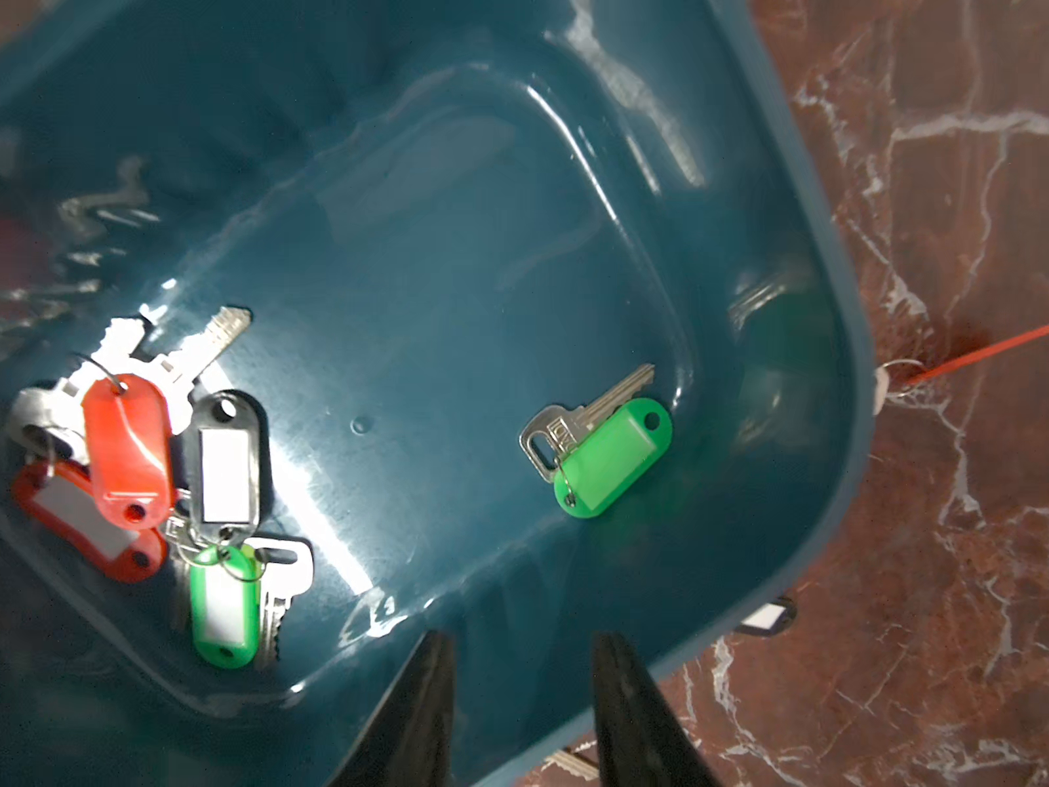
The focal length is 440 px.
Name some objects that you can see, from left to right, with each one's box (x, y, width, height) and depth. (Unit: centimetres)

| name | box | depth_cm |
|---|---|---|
| silver key | [6, 306, 245, 159] | 13.8 |
| red key tag | [10, 461, 157, 123] | 14.3 |
| red key tag | [82, 374, 92, 156] | 13.9 |
| silver key | [161, 512, 39, 120] | 15.1 |
| black key tag | [183, 390, 79, 155] | 14.4 |
| green key tag | [190, 546, 70, 123] | 15.5 |
| silver key | [245, 536, 69, 134] | 15.8 |
| silver key | [519, 364, 136, 119] | 15.7 |
| green key tag | [553, 398, 120, 120] | 15.6 |

